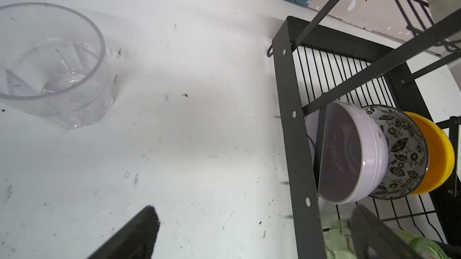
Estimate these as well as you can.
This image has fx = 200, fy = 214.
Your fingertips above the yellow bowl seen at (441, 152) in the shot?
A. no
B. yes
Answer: A.
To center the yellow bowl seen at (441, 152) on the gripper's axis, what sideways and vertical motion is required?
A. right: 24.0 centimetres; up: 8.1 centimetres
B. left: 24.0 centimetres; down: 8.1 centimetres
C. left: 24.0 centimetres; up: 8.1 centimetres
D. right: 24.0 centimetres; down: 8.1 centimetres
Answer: D.
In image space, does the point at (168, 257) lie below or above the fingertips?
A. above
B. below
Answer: B.
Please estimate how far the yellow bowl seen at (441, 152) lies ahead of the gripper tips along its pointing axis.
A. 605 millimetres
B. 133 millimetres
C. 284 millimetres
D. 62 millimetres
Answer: B.
